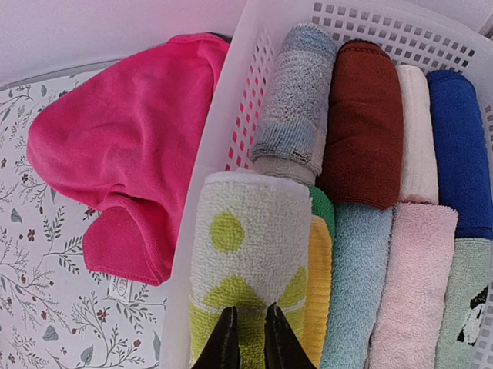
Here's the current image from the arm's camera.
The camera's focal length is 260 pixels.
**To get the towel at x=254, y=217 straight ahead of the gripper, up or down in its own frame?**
Move the gripper up.

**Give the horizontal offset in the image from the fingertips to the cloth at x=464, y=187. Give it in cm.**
About 17.2 cm to the right.

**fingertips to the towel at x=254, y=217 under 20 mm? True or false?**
False

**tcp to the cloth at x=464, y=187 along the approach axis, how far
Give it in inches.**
That'd be 3.2 in.

